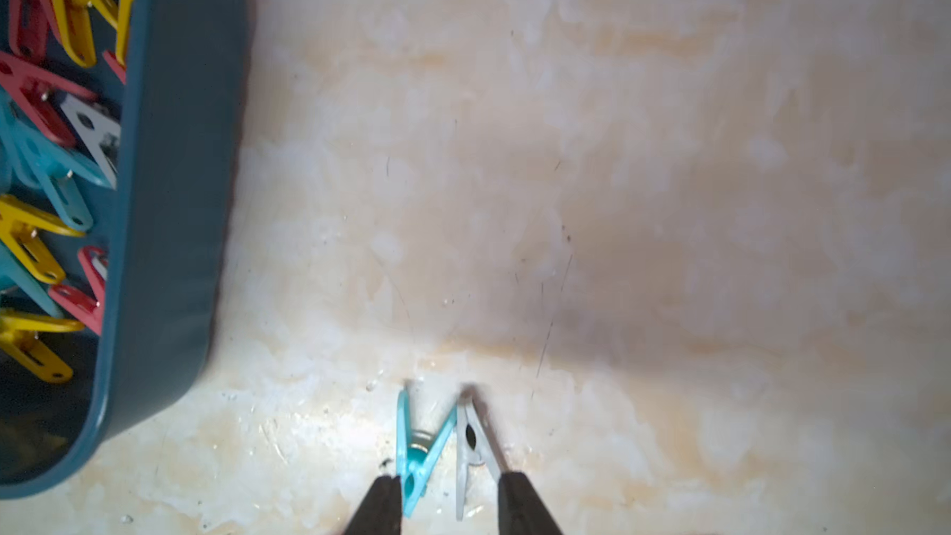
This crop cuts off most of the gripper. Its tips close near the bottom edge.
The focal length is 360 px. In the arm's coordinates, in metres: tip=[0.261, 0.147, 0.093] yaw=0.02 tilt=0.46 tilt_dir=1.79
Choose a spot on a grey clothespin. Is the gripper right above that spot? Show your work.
Grey clothespin: at (475, 449)
Spot straight below the gripper: (469, 414)
Error right in the picture ~ 0.004 m
Error up in the picture ~ -0.019 m
Picture right, in the arm's axes = (cos(yaw), sin(yaw)) = (cos(0.02), sin(0.02)) = (1.000, 0.020)
Picture up, in the arm's axes = (-sin(yaw), cos(yaw)) = (-0.020, 1.000)
Move = error right * picture right + error up * picture up = 0.004 * (1.000, 0.020) + (-0.019) * (-0.020, 1.000) = (0.004, -0.019) m
Target = tip + move = (0.261, 0.147) + (0.004, -0.019) = (0.265, 0.128) m
Distance to move = sqrt(0.004**2 + (-0.019)**2) = 0.019 m
Lined up (within 0.02 m)? 0.019 < 0.02, so yes
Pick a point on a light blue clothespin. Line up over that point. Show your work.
Light blue clothespin: at (419, 454)
Spot straight below the gripper: (469, 414)
Error right in the picture ~ -0.024 m
Error up in the picture ~ -0.021 m
Picture right, in the arm's axes = (cos(yaw), sin(yaw)) = (cos(0.02), sin(0.02)) = (1.000, 0.020)
Picture up, in the arm's axes = (-sin(yaw), cos(yaw)) = (-0.020, 1.000)
Move = error right * picture right + error up * picture up = -0.024 * (1.000, 0.020) + (-0.021) * (-0.020, 1.000) = (-0.024, -0.021) m
Target = tip + move = (0.261, 0.147) + (-0.024, -0.021) = (0.237, 0.126) m
Distance to move = sqrt((-0.024)**2 + (-0.021)**2) = 0.032 m
Lined up already (within 0.02 m)? 0.032 >= 0.02, so no
